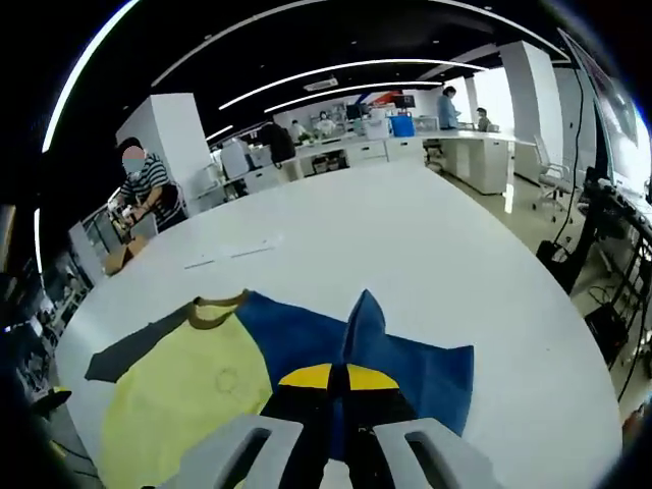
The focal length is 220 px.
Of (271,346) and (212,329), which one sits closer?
(271,346)

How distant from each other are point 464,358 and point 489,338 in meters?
0.046

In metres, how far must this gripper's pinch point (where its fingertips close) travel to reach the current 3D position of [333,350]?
0.071

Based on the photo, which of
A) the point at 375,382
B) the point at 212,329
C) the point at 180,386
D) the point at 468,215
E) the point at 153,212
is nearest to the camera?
the point at 375,382

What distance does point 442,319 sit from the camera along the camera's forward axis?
200 millimetres

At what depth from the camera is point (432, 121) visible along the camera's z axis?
2.431 metres

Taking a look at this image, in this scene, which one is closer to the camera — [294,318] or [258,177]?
[294,318]

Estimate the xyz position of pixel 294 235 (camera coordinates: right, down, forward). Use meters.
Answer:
(-0.083, -0.060, 0.455)

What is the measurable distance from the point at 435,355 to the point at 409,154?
2.190m

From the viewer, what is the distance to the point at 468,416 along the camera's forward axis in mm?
112

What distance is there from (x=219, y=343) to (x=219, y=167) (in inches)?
110.34

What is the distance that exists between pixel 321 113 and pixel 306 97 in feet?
2.298

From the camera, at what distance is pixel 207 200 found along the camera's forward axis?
2.593 meters

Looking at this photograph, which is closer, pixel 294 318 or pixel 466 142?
pixel 294 318

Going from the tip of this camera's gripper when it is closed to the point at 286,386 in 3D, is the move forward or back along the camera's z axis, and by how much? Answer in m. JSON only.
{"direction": "back", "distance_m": 0.046}

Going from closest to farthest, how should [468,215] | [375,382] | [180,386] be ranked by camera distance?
[375,382] < [180,386] < [468,215]

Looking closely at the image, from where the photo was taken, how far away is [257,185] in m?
2.210

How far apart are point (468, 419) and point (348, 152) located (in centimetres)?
223.1

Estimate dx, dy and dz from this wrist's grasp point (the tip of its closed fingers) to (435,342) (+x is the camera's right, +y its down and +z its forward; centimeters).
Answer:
(8.6, 2.1, 5.4)

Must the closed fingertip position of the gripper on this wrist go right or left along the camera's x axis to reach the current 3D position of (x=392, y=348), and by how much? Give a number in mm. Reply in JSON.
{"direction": "right", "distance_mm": 40}

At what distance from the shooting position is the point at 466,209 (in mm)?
377

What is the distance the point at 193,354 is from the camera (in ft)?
0.707

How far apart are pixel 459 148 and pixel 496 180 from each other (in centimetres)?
69.1

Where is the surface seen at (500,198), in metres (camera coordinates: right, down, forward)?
(1.999, -0.786, 1.932)

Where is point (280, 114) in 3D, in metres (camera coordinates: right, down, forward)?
(-1.424, -4.005, 4.667)

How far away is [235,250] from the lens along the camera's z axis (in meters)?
0.479

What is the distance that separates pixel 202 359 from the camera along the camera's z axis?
0.207m
